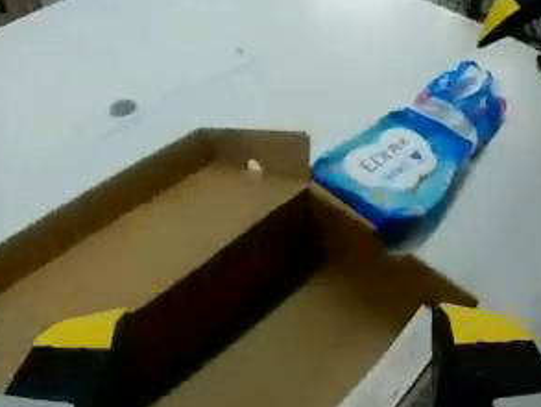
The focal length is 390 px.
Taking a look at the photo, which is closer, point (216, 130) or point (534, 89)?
point (216, 130)

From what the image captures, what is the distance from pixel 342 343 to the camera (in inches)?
11.83

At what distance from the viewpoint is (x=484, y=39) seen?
0.804 feet

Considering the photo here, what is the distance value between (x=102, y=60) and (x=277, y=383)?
570 mm

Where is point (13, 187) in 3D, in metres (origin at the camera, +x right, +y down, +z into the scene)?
(-0.318, -0.007, 0.409)

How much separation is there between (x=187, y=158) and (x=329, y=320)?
21.4 cm

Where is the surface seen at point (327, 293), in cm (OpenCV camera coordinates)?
(4.9, 7.9, 33.1)

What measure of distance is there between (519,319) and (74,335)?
35.8 cm

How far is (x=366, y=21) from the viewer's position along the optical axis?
67.1 centimetres

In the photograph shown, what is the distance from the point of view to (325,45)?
23.96 inches

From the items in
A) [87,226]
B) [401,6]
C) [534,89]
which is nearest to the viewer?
[87,226]

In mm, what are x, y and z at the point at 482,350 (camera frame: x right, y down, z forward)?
(54, 41, 86)

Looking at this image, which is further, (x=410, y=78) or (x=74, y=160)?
(x=410, y=78)

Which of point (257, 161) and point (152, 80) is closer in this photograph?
point (257, 161)

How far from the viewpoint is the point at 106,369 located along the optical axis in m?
0.073

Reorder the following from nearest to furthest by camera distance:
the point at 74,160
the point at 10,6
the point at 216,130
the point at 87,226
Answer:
1. the point at 87,226
2. the point at 216,130
3. the point at 74,160
4. the point at 10,6

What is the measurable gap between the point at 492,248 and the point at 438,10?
623mm

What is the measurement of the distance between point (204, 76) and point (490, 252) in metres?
0.446

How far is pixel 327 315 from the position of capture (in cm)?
31.8

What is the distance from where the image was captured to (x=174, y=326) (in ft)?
0.866

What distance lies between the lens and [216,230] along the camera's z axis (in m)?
0.284

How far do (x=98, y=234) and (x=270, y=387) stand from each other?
21.0 centimetres

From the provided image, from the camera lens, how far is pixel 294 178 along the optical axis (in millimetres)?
310
